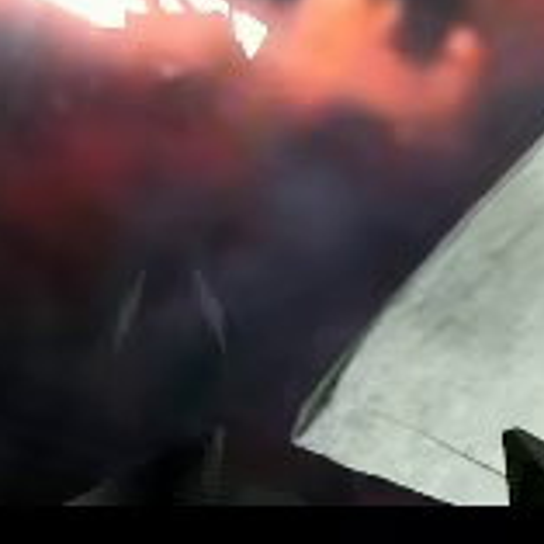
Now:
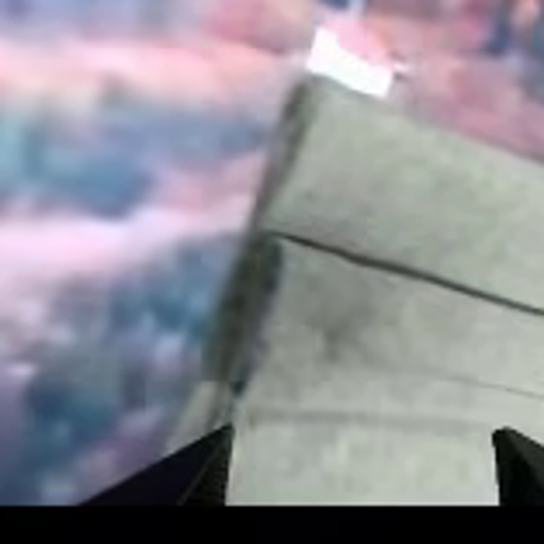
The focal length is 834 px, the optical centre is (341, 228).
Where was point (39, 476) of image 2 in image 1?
out of view
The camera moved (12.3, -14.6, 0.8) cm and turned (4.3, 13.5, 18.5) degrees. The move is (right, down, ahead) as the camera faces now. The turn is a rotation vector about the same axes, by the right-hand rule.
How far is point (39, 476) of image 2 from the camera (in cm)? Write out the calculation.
In image 1: out of view, so can't triangulate
Depth ≈ 23.0 cm
